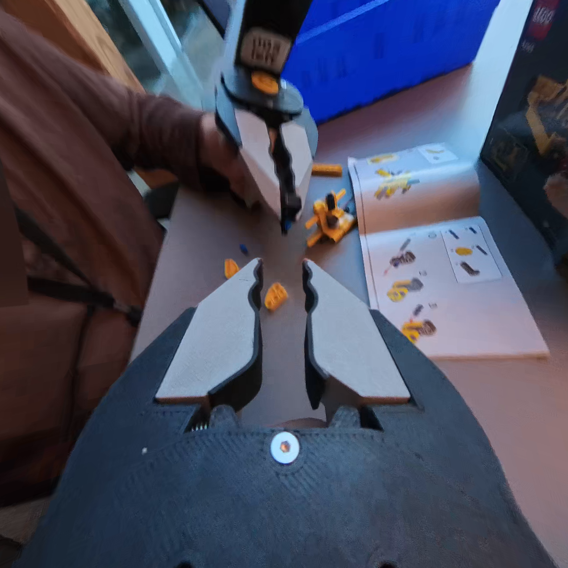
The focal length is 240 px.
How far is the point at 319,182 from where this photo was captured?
293 millimetres

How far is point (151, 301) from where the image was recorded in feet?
0.90

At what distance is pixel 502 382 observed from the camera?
0.496ft

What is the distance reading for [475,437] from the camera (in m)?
0.06

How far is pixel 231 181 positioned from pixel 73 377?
0.26 metres

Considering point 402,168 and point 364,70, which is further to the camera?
point 364,70

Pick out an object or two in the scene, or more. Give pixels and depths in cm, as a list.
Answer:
- blue bin [384,55]: 29.5 cm
- booklet [445,270]: 19.3 cm
- table [215,215]: 32.0 cm
- dark lego box [535,123]: 17.3 cm
- blue pin [243,248]: 26.6 cm
- yellow beam [326,169]: 29.1 cm

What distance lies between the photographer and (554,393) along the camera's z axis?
14.2 centimetres

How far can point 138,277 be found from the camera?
293mm

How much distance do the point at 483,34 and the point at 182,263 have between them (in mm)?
466

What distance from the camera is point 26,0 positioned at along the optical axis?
613mm

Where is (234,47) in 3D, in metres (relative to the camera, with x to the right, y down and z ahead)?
(-0.045, -0.216, 0.218)

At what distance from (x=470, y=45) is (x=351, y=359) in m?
0.45

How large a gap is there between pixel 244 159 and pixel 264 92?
0.08m

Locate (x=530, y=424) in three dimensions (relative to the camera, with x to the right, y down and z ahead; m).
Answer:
(0.143, 0.082, 0.138)

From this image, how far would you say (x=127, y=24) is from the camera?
325.3 centimetres

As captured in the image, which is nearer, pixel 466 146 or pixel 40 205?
pixel 40 205
